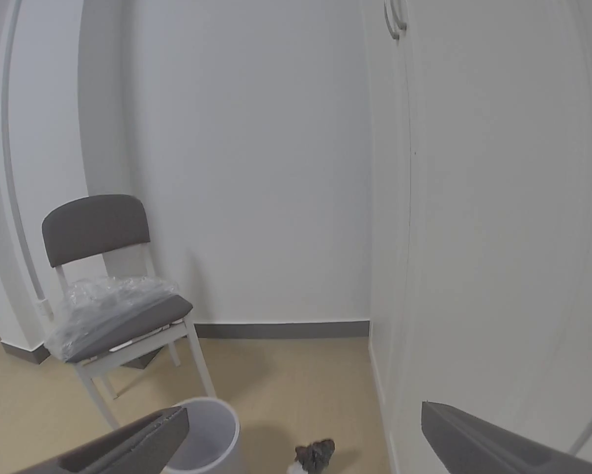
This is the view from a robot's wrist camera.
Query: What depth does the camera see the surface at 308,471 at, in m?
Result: about 0.456m
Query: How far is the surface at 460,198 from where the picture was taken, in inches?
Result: about 10.3in
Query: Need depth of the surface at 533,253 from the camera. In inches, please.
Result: about 5.7in
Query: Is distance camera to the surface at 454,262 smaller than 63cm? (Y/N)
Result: Y
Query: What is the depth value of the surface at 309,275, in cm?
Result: about 112.5cm
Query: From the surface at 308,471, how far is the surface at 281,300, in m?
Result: about 0.764m
